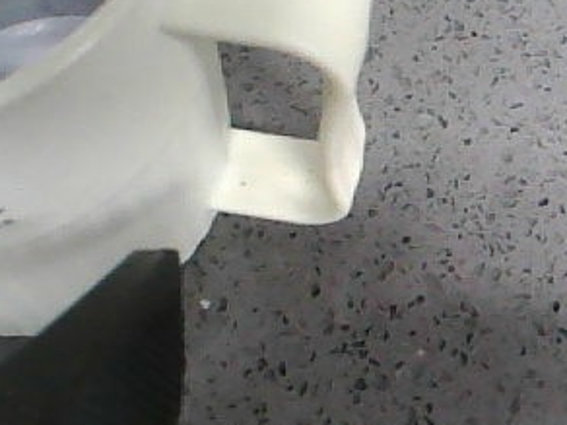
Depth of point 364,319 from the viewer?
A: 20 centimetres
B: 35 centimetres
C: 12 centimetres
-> A
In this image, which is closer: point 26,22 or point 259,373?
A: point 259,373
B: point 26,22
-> A
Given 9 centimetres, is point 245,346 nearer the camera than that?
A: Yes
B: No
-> B
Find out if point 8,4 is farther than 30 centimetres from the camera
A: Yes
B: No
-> B
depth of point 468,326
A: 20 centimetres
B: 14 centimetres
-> A
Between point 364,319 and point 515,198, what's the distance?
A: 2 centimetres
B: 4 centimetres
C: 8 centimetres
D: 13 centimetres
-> B
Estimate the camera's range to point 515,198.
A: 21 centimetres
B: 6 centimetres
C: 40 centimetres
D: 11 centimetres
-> A
